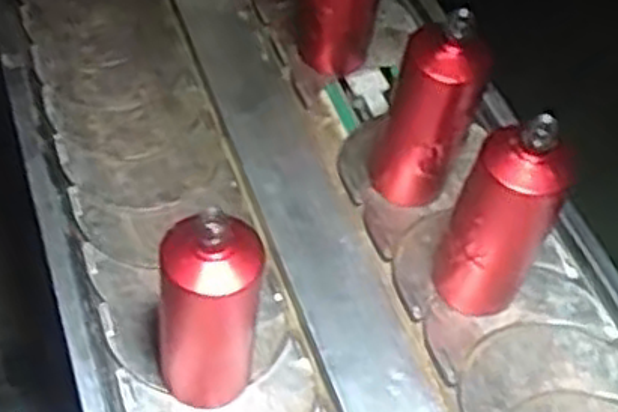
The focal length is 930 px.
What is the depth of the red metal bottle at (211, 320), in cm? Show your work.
Opposite edges: (211, 209), (211, 408)
True span ≈ 17.1 cm
Apparent span = 408 - 209 = 199 px
Depth = focal length × true span / apparent span = 930 × 17.1 / 199 = 79.9 cm
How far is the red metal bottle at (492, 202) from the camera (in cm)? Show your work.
Opposite edges: (550, 114), (458, 313)
True span ≈ 20.4 cm
Apparent span = √((550 - 458)² + (313 - 114)²) = 219 px
Depth = focal length × true span / apparent span = 930 × 20.4 / 219 = 86.6 cm
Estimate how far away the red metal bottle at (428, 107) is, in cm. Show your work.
Opposite edges: (466, 7), (398, 206)
True span ≈ 21.4 cm
Apparent span = √((466 - 398)² + (206 - 7)²) = 210 px
Depth = focal length × true span / apparent span = 930 × 21.4 / 210 = 94.8 cm
